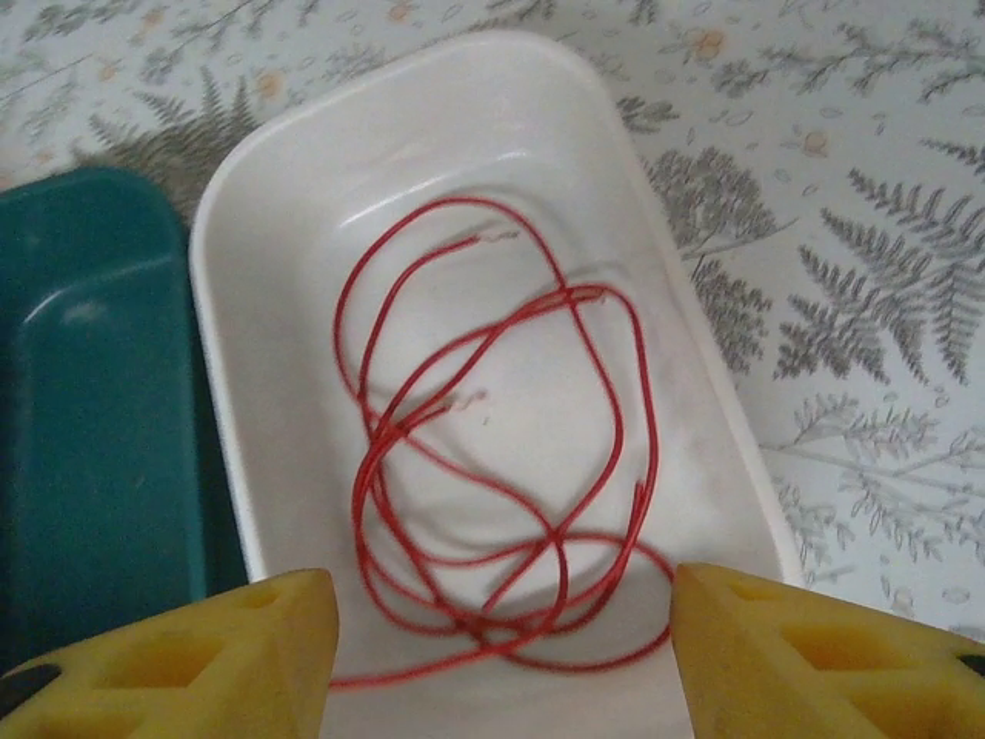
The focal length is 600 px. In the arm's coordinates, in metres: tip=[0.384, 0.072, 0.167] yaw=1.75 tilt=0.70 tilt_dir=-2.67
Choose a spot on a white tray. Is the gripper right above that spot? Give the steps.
White tray: at (497, 114)
Spot straight below the gripper: (589, 541)
Error right in the picture ≈ -0.025 m
Error up in the picture ≈ 0.168 m
Picture right, in the arm's axes = (cos(yaw), sin(yaw)) = (cos(1.75), sin(1.75)) = (-0.178, 0.984)
Picture up, in the arm's axes = (-sin(yaw), cos(yaw)) = (-0.984, -0.178)
Move = error right × picture right + error up × picture up = -0.025 × (-0.178, 0.984) + 0.168 × (-0.984, -0.178) = (-0.161, -0.055) m
New position = tip + move = (0.384, 0.072) + (-0.161, -0.055) = (0.223, 0.017) m
Length of the move = √((-0.161)² + (-0.055)²) = 0.170 m
Lined up (within 0.02 m)? 0.170 ≥ 0.02, so no
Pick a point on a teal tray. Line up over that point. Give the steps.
Teal tray: at (117, 527)
Spot straight below the gripper: (589, 541)
Error right in the picture ≈ -0.221 m
Error up in the picture ≈ 0.005 m
Picture right, in the arm's axes = (cos(yaw), sin(yaw)) = (cos(1.75), sin(1.75)) = (-0.178, 0.984)
Picture up, in the arm's axes = (-sin(yaw), cos(yaw)) = (-0.984, -0.178)
Move = error right × picture right + error up × picture up = -0.221 × (-0.178, 0.984) + 0.005 × (-0.984, -0.178) = (0.034, -0.218) m
New position = tip + move = (0.384, 0.072) + (0.034, -0.218) = (0.418, -0.146) m
Length of the move = √(0.034² + (-0.218)²) = 0.221 m
Lined up to begin with (within 0.02 m)? 0.221 ≥ 0.02, so no
